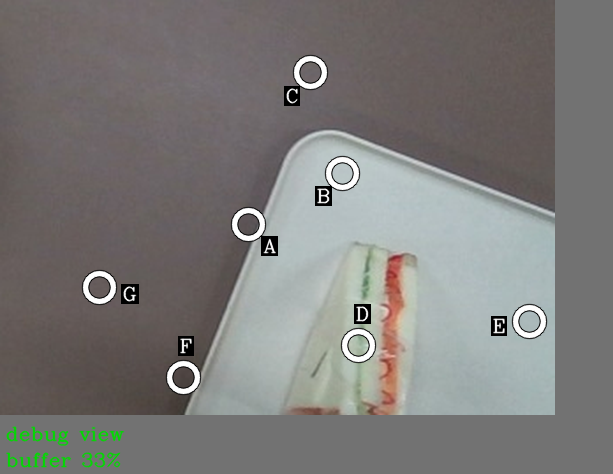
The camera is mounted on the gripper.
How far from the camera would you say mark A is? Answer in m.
0.509 meters
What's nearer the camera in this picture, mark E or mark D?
mark D
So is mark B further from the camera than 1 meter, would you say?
nope
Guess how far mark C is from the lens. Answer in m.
0.513 meters
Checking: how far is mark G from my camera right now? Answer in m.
0.497 meters
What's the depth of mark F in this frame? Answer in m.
0.505 meters
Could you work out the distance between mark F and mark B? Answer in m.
0.192 meters
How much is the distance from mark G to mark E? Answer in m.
0.318 meters
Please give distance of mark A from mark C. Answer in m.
0.118 meters
